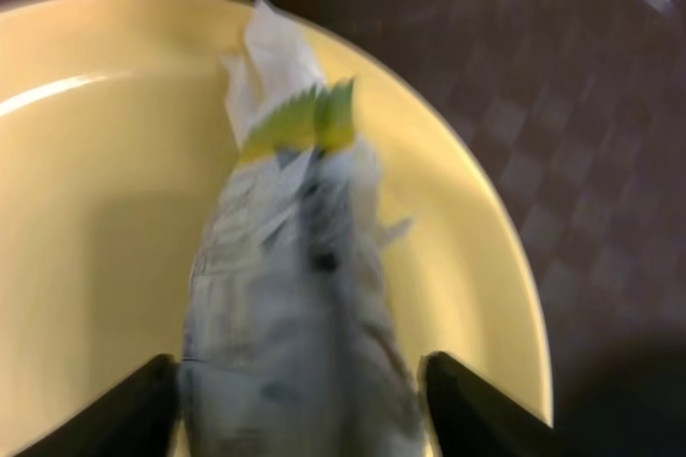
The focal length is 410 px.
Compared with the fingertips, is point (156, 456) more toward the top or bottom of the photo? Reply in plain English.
Point (156, 456) is closer to the bottom edge than the fingertips.

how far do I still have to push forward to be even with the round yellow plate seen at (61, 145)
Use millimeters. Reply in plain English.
Along the tool axis, the round yellow plate seen at (61, 145) sits beyond the tool tip by 40 millimeters.

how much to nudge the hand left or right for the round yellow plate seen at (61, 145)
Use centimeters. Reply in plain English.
The left/right displacement of the round yellow plate seen at (61, 145) relative to the tool tip is 6.4 centimeters left.

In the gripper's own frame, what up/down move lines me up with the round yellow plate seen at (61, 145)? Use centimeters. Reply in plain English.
The TCP, moving up or down in the tool frame to center on the round yellow plate seen at (61, 145), needs to go 4.4 centimeters up.

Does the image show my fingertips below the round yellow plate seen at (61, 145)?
Yes.

